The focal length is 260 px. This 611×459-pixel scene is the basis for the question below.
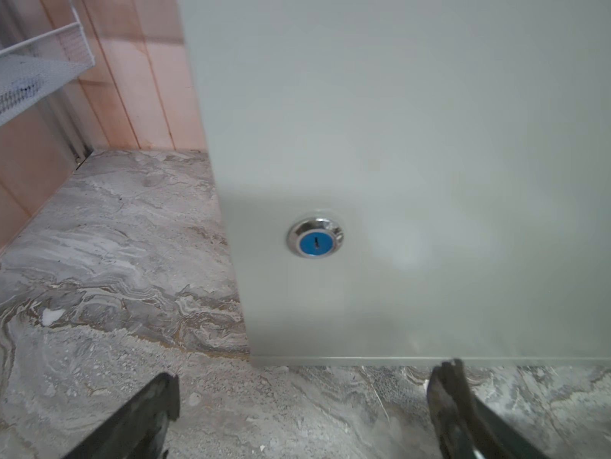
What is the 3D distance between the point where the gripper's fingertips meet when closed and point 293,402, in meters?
0.164

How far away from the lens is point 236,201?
0.108 m

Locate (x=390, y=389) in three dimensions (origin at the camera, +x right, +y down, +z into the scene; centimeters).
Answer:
(8.0, 14.1, 24.2)

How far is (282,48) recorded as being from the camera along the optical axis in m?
0.072

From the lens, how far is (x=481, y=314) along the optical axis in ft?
0.617

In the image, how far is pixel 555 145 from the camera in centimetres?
9.7

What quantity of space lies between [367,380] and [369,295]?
0.413 ft

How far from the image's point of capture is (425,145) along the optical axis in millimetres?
95

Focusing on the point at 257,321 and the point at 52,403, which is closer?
the point at 257,321

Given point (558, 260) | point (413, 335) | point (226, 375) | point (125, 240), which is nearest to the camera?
point (558, 260)

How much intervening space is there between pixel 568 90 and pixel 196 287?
0.314 m

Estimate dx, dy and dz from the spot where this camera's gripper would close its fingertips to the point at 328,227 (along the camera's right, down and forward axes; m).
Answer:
(0.013, -0.054, 0.027)

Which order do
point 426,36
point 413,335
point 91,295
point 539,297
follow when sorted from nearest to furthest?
point 426,36 < point 539,297 < point 413,335 < point 91,295

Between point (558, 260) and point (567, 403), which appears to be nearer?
point (558, 260)

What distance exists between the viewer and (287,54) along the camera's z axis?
7.3 centimetres

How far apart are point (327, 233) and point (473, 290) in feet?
0.366

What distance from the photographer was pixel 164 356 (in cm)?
24.4

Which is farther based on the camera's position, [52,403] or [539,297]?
[52,403]

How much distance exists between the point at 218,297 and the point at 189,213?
0.472ft

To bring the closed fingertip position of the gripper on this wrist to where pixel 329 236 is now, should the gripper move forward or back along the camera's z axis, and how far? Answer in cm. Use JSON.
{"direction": "forward", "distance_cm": 2.9}

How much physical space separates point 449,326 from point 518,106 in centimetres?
16.4

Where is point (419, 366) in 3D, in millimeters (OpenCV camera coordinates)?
(114, 129, 258)

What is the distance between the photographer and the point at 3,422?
20.1cm

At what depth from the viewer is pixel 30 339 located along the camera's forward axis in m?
0.244

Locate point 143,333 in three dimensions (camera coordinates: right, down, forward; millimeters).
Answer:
(-165, 99, 256)

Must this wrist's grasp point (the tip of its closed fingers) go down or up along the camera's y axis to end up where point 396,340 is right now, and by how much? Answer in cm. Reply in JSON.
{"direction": "down", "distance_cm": 3.4}

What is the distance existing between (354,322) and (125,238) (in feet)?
1.027
